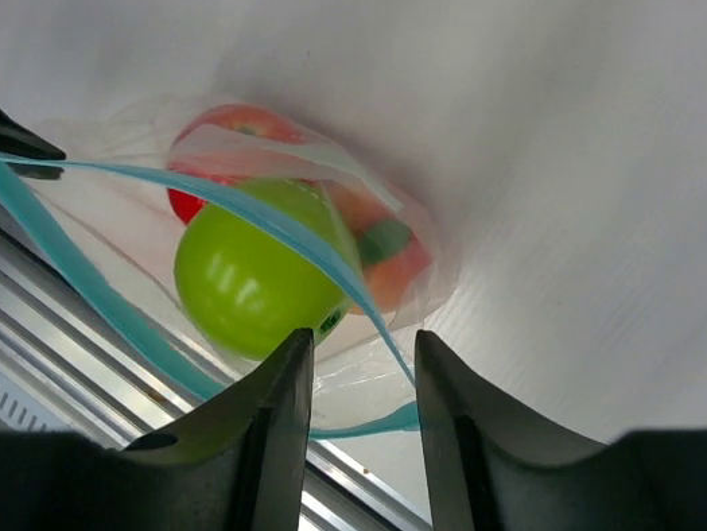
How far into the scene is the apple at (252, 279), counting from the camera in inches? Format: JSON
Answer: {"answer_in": 8.4}
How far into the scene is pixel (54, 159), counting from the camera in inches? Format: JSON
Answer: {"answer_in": 8.5}
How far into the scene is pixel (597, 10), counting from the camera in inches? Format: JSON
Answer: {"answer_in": 11.0}
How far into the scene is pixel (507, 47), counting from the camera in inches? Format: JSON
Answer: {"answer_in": 11.6}
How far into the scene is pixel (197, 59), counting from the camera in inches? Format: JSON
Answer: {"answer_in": 13.7}
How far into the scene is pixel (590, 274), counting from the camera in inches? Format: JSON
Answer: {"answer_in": 11.9}
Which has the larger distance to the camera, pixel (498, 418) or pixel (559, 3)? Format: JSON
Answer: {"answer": "pixel (559, 3)"}
